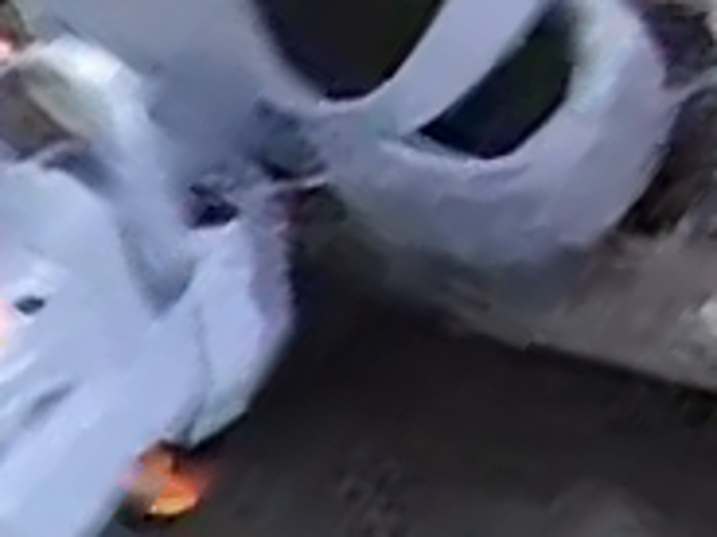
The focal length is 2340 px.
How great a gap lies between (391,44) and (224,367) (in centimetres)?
14.8

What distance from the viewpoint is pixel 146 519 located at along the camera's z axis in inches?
29.69

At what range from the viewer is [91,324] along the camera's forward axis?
0.676m

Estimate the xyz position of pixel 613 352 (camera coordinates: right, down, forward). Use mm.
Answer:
(83, 27, 778)

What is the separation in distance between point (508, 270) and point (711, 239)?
65 mm

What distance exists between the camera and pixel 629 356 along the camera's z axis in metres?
0.776

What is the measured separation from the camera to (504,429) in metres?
0.801

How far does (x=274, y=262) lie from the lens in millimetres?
754

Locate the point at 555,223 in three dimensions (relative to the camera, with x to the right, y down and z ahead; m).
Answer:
(0.063, -0.014, 0.764)

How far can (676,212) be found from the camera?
764 millimetres

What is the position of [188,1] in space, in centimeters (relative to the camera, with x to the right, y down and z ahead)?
(-5.7, -9.0, 78.9)

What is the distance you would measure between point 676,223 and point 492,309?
6.6 cm

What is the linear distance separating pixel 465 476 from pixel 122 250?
17.4 centimetres

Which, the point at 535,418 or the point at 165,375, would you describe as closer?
the point at 165,375

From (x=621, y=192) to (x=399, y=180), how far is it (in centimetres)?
7.1

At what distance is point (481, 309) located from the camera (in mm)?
786

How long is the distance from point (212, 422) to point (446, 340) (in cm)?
9.0

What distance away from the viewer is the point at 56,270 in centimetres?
66.3

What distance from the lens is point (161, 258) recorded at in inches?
28.07
